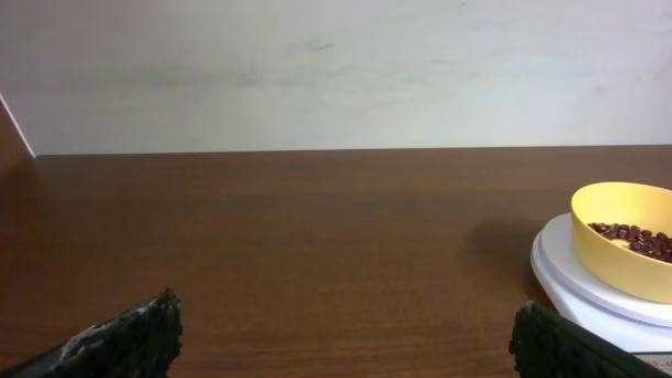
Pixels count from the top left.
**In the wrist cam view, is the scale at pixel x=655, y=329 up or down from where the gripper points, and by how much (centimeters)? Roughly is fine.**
Down 13 cm.

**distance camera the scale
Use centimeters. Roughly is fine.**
26 cm.

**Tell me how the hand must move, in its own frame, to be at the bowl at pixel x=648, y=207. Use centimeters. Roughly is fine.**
Right 27 cm; down 8 cm; forward 21 cm.

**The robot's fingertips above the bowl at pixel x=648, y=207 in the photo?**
No.

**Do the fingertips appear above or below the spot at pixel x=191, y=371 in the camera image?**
Above.

